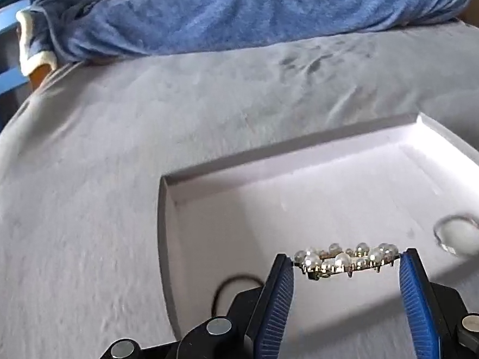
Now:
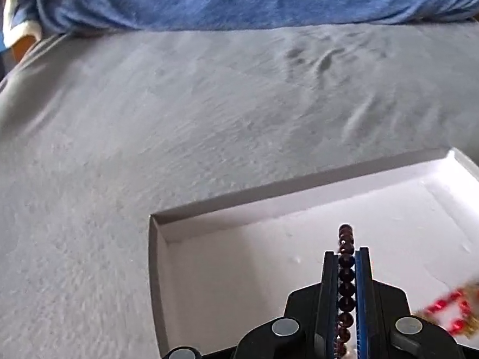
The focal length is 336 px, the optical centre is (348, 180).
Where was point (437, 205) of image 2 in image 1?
[409, 161]
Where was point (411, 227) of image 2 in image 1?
[384, 178]
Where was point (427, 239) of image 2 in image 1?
[398, 187]
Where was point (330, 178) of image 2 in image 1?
[309, 141]
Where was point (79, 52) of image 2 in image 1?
[93, 76]
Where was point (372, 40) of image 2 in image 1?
[358, 45]
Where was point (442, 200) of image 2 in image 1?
[414, 158]
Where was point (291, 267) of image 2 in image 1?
[278, 214]
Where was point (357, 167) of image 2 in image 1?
[332, 131]
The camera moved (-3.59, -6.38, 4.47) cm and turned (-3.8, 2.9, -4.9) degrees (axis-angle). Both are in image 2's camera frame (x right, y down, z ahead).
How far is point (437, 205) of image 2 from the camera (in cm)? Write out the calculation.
Match in image 1: (409, 161)
Lens distortion: small
With the camera's turn undone = (409, 161) rotated by (3.8, -2.9, 4.9) degrees = (394, 143)
Parallax in y = 143 - 205 = -62 px
Pixels from centre = 143 - 180 = -37 px
Depth = (focal length * move down - pixels from centre * move ahead) / parallax = (336 * (-6.38) - (-37) * 4.47) / (-62) = (-2143.68 - (-165.39)) / (-62) = -1978.29 / (-62) = 31.9 cm
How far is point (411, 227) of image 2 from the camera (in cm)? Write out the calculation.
Match in image 1: (384, 178)
Lens distortion: small
With the camera's turn undone = (384, 178) rotated by (3.8, -2.9, 4.9) degrees = (368, 158)
Parallax in y = 158 - 227 = -69 px
Pixels from centre = 158 - 180 = -22 px
Depth = (focal length * move down - pixels from centre * move ahead) / parallax = (336 * (-6.38) - (-22) * 4.47) / (-69) = (-2143.68 - (-98.34)) / (-69) = -2045.34 / (-69) = 29.6 cm
